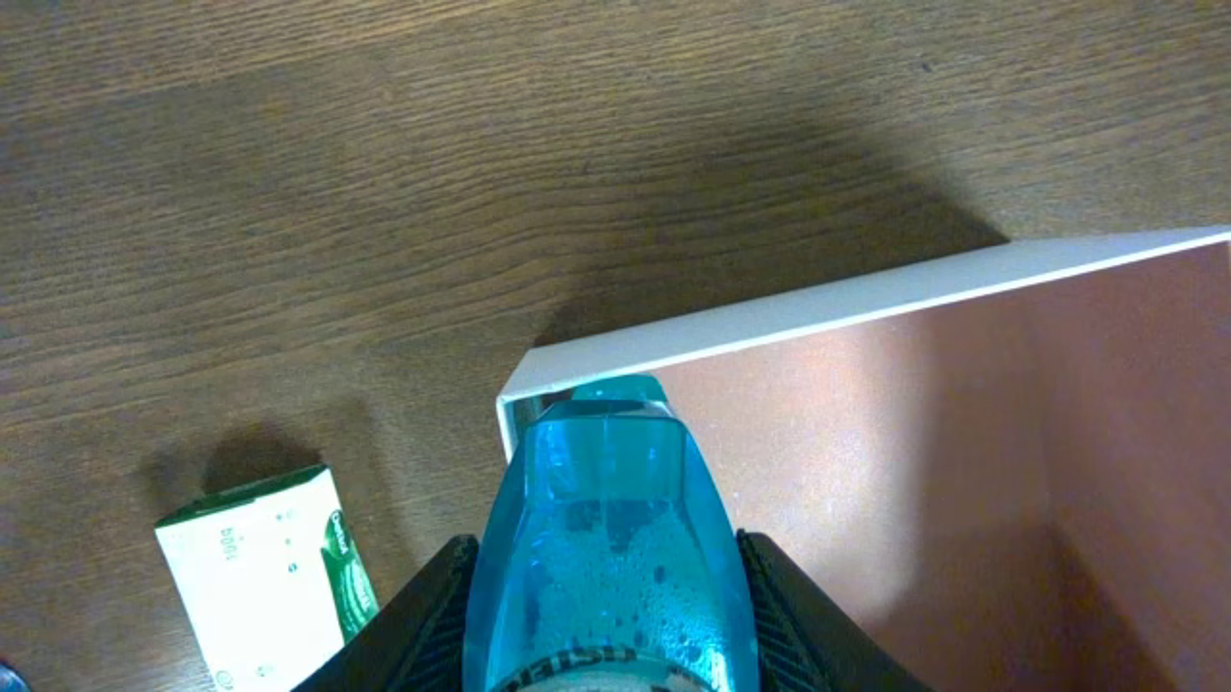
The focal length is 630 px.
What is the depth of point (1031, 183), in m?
0.237
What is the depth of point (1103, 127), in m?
0.236
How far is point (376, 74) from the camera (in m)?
0.222
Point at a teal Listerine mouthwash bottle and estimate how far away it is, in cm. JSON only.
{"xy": [608, 608], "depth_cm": 7.1}
